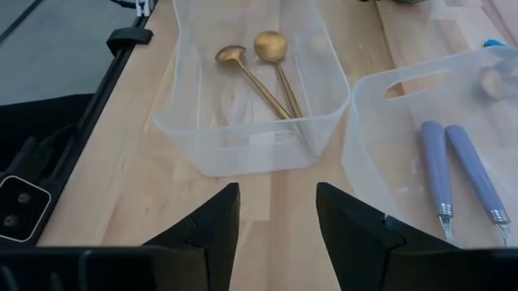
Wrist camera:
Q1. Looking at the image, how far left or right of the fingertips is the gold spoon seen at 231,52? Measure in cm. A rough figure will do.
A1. Close to 4 cm to the left.

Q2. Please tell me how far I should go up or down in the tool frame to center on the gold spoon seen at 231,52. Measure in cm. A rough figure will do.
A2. Shift 5 cm up.

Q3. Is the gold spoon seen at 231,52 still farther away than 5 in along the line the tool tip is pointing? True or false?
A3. True

